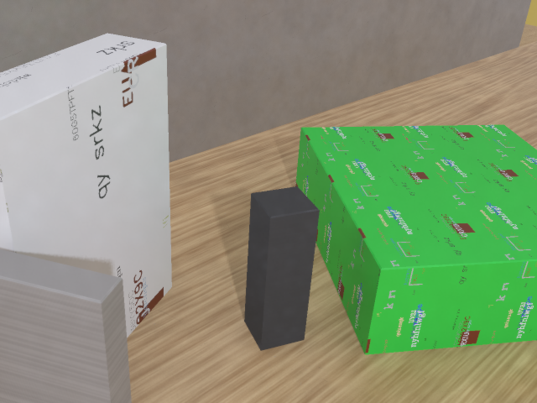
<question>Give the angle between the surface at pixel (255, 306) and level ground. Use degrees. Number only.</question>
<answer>90</answer>
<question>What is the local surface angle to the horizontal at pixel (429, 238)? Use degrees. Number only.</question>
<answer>0</answer>
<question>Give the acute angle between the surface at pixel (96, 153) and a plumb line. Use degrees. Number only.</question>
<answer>0</answer>
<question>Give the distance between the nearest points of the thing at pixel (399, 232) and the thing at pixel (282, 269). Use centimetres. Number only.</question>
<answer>4</answer>
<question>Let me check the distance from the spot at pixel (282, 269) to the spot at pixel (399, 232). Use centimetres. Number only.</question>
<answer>8</answer>
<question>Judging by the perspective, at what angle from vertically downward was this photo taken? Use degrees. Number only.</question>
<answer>60</answer>
